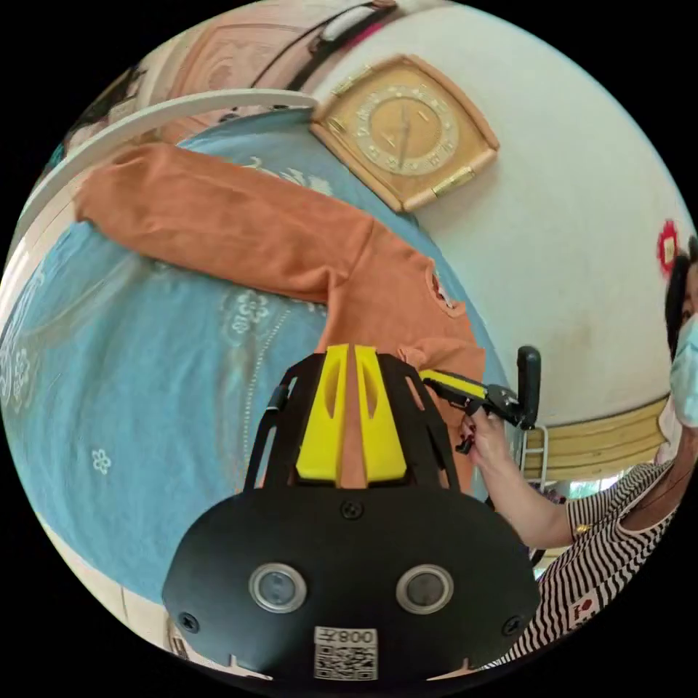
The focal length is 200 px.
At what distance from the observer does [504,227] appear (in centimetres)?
51.5

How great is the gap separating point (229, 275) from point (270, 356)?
0.109 m

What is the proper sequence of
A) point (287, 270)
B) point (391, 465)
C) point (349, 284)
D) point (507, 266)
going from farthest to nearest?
1. point (507, 266)
2. point (349, 284)
3. point (287, 270)
4. point (391, 465)

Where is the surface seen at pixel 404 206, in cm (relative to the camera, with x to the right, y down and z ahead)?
(15.9, -44.3, 50.5)

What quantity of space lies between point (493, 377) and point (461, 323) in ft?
1.550

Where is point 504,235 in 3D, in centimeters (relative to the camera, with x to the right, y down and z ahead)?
(55.0, -42.7, 53.8)

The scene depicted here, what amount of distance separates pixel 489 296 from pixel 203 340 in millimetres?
980

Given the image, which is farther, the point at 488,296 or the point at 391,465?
the point at 488,296

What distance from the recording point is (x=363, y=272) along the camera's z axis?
0.356 meters

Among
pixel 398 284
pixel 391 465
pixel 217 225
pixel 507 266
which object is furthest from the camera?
pixel 507 266

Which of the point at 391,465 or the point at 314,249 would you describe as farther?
the point at 314,249

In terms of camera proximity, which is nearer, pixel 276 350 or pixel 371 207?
pixel 276 350

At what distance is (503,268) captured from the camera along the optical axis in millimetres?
635

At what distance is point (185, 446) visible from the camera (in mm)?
158

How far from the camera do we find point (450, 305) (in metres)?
0.597

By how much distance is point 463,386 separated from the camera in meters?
0.264

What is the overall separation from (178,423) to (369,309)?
324 millimetres

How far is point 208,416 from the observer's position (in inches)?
7.15

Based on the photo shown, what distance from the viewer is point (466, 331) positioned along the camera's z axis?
0.629m

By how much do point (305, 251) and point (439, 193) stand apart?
48.8cm

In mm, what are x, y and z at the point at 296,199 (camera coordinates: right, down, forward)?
(-98, -275, 294)

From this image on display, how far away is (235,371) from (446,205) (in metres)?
0.781

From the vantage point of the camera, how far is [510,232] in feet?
1.692
